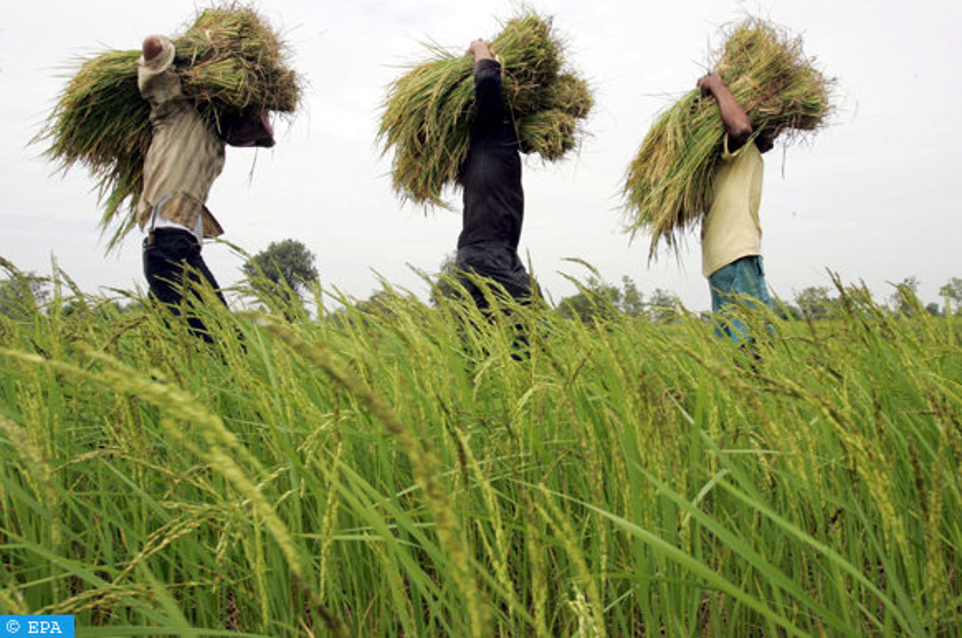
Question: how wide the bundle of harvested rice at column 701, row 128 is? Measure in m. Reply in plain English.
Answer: The real width of the bundle of harvested rice at column 701, row 128 is roughly 0.56m.

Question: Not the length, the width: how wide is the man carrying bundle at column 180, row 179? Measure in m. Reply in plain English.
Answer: The physical width of the man carrying bundle at column 180, row 179 comes out to 0.54m.

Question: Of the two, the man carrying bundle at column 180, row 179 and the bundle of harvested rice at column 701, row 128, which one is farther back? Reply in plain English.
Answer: Between the bundle of harvested rice at column 701, row 128 and the man carrying bundle at column 180, row 179, the one that lies farther from the camera is the bundle of harvested rice.

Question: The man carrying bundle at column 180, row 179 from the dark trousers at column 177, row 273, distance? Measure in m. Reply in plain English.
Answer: The dark trousers at column 177, row 273 lies at a distance from the man carrying bundle at column 180, row 179 of about 0.44m.

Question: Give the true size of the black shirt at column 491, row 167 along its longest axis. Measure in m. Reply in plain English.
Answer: The span of the black shirt at column 491, row 167 along its longest direction is 0.81m.

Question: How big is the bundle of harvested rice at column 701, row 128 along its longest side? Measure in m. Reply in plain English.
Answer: The true length of the bundle of harvested rice at column 701, row 128, not its pixel size, is 1.28m.

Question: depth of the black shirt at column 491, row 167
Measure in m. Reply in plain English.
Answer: The black shirt at column 491, row 167 has a depth from the camera of 2.66m.

